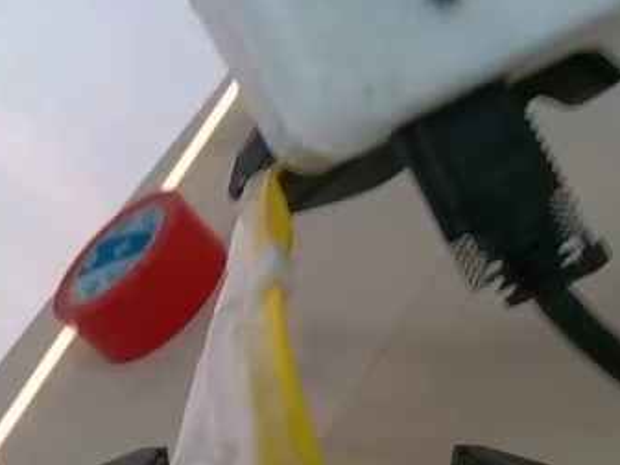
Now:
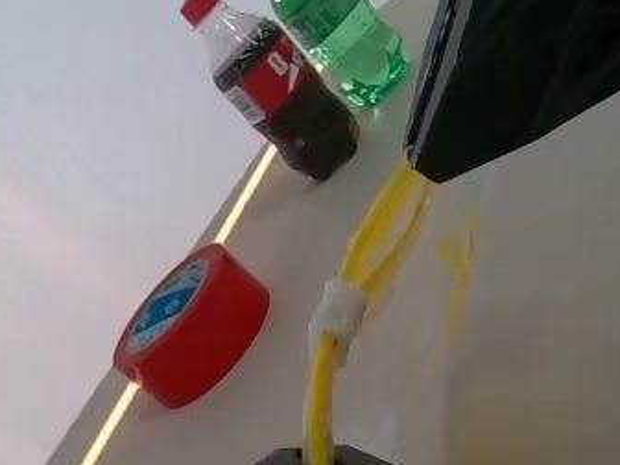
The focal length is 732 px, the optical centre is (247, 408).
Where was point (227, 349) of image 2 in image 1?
[176, 308]
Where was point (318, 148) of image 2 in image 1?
hidden
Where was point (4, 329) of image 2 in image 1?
out of view
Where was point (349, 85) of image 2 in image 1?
hidden
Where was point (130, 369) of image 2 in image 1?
[71, 315]
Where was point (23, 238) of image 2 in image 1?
out of view
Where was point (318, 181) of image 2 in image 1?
hidden
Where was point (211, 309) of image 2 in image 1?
[162, 263]
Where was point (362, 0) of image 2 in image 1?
out of view
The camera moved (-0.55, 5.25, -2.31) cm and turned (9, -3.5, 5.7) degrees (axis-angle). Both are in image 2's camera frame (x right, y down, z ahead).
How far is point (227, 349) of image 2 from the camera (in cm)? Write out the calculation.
Same point in image 1: (176, 308)
Lens distortion: small
With the camera's turn undone = (176, 308) rotated by (-9, 3.5, -5.7) degrees = (218, 429)
Parallax in y = 429 − 349 = 80 px
Pixels from centre = 429 − 408 = 21 px
Depth = (focal length × move down − pixels from centre × move ahead) ÷ parallax = (732 × 5.25 − 21 × (-2.31)) ÷ 80 = (3843 − (-48.51)) ÷ 80 = 3891.51 ÷ 80 = 48.6 cm
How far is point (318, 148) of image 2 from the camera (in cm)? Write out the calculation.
Same point in image 1: hidden, so can't triangulate
Estimated depth ≈ 55.2 cm
